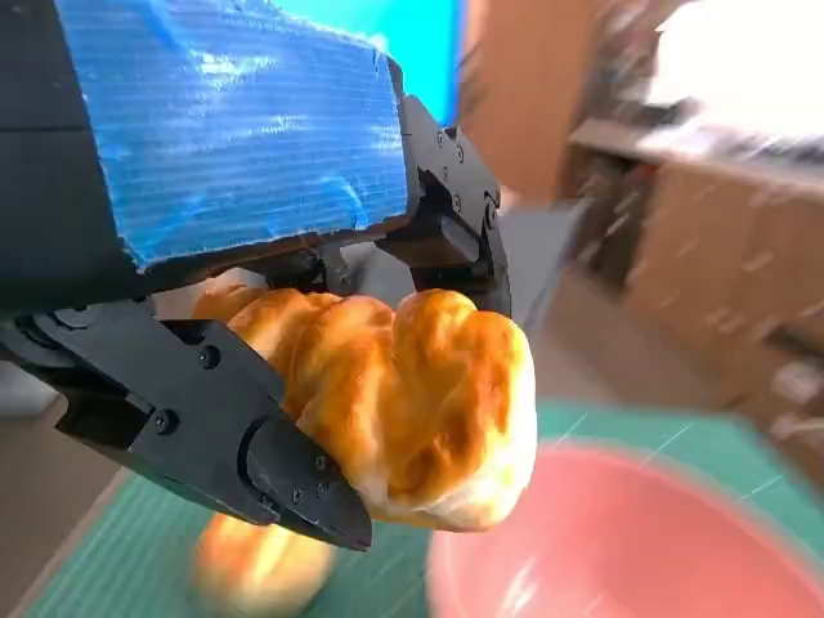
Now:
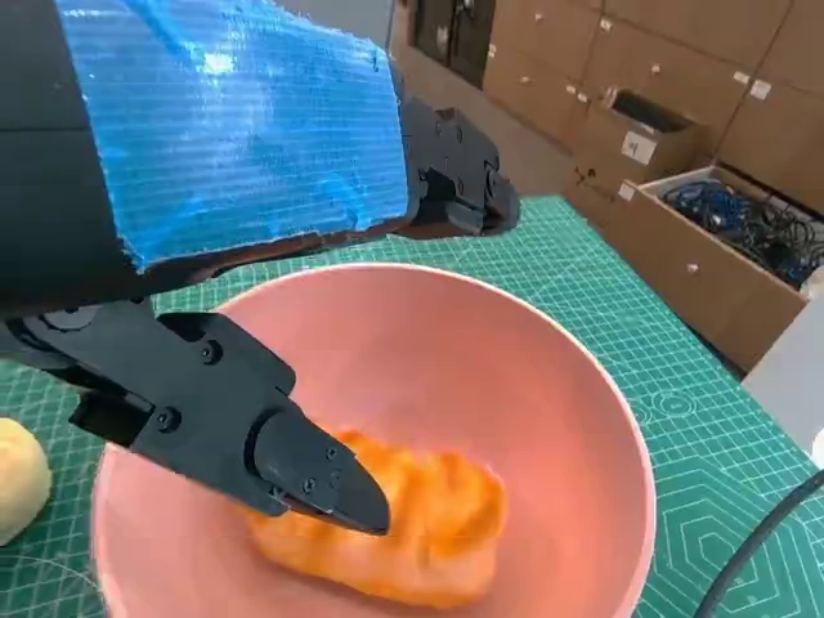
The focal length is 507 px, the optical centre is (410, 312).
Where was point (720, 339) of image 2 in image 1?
out of view
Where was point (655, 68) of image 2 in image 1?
[808, 312]
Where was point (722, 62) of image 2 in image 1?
out of view
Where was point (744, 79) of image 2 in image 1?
out of view
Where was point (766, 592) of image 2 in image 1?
out of view
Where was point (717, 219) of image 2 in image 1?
out of view
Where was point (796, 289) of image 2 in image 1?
out of view
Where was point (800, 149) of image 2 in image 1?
out of view
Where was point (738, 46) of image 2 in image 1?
out of view
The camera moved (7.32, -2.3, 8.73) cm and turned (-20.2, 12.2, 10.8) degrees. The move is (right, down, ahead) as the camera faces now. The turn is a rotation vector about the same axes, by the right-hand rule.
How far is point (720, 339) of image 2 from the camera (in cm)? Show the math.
Same point in image 1: out of view, so can't triangulate
Estimated depth: about 137.4 cm
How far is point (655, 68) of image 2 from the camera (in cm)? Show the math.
Same point in image 1: (808, 312)
Lens distortion: small
With the camera's turn undone = (808, 312) rotated by (20.2, -12.2, -10.8) degrees = (658, 75)
Disparity in y = 75 - 68 = 7 px, too small to triangulate
Estimated depth: about 174.6 cm
